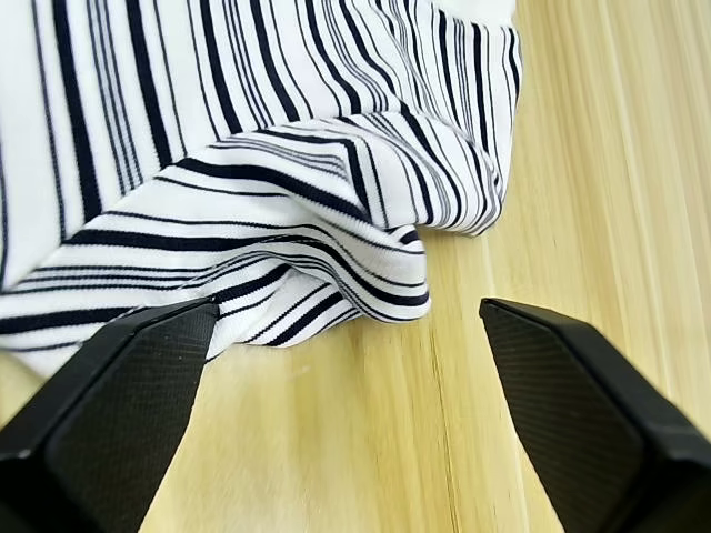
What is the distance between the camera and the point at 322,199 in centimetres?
10.1

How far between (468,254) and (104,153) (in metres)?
0.160

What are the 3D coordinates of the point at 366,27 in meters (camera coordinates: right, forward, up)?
(0.006, 0.147, 0.112)

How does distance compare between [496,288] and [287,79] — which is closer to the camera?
[287,79]

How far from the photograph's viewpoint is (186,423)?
3.34 inches

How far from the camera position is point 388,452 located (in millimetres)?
148

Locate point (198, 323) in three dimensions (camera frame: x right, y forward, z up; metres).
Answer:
(-0.039, 0.087, -0.010)

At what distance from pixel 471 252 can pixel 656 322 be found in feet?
0.670

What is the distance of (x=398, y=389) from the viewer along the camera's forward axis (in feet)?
0.504

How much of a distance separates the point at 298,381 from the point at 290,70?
0.117 meters

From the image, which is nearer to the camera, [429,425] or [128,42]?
[128,42]

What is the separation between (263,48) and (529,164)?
0.171 meters

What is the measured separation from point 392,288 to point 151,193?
81mm

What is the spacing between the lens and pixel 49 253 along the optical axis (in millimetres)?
89

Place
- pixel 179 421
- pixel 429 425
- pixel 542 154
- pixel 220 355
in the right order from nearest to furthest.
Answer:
pixel 179 421 < pixel 220 355 < pixel 429 425 < pixel 542 154

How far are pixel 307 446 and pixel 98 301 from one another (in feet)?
0.284

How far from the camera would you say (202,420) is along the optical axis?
0.366ft

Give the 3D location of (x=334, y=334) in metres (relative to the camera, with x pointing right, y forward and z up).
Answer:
(-0.007, 0.138, -0.020)

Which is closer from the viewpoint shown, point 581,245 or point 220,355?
point 220,355

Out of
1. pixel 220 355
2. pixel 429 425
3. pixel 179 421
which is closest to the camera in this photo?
pixel 179 421

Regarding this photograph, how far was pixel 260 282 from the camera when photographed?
0.381ft

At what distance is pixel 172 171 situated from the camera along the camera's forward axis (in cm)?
10.2

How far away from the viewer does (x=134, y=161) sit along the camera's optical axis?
0.100 metres
